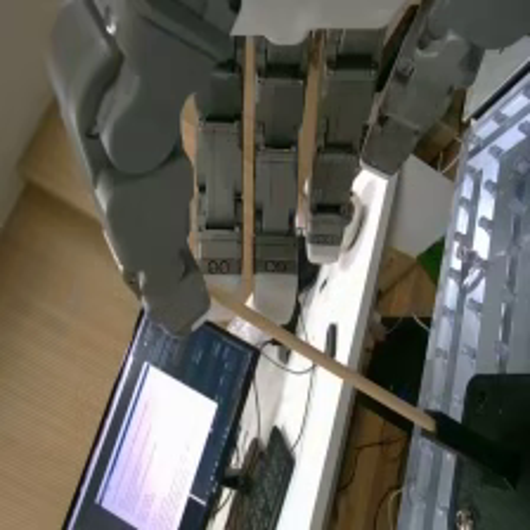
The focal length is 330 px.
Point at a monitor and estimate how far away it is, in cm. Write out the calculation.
Location: (162, 450)
Edge pixels: (104, 413), (228, 459)
Size in the image = sqrt((228 - 104)^2 + (459 - 413)^2) = 132 px
Actual size ≈ 32.8 cm
Depth = focal length * actual size / size in the image = 330 * 32.8 / 132 = 82.0 cm
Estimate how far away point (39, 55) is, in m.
2.160
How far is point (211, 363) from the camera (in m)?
0.842
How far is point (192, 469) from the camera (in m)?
0.799
